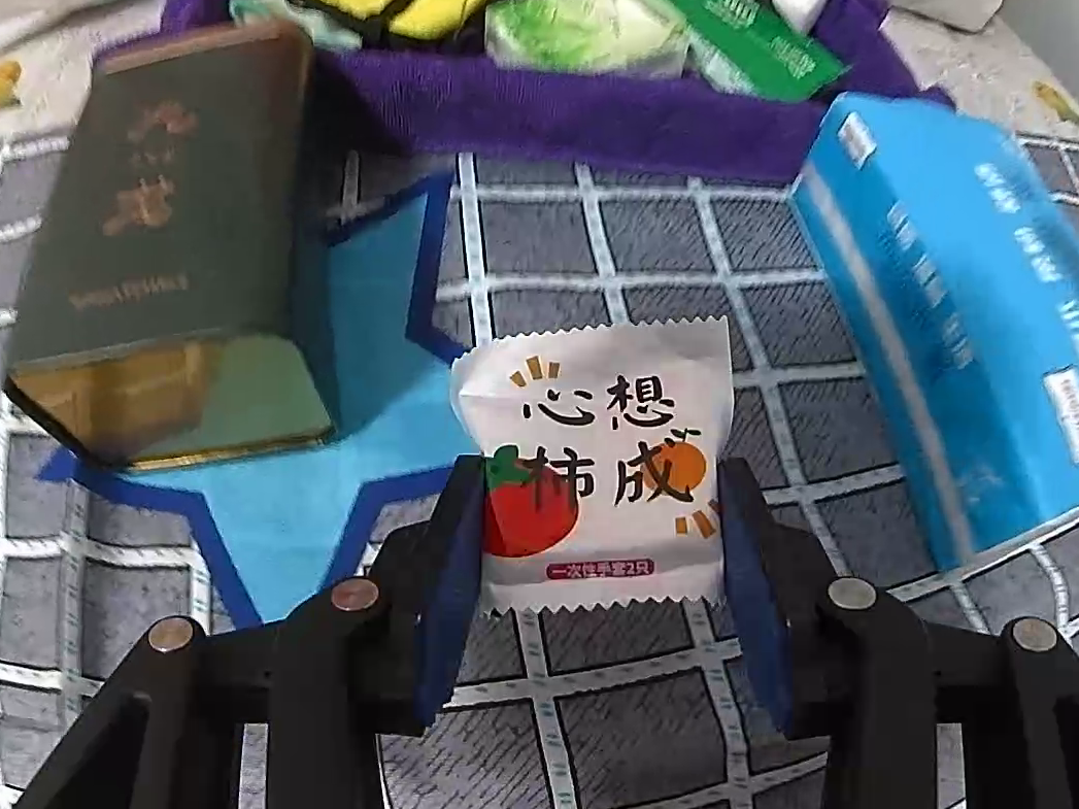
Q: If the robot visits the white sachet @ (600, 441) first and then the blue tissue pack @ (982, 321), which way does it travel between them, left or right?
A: right
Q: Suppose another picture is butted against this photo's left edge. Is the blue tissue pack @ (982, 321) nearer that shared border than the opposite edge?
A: no
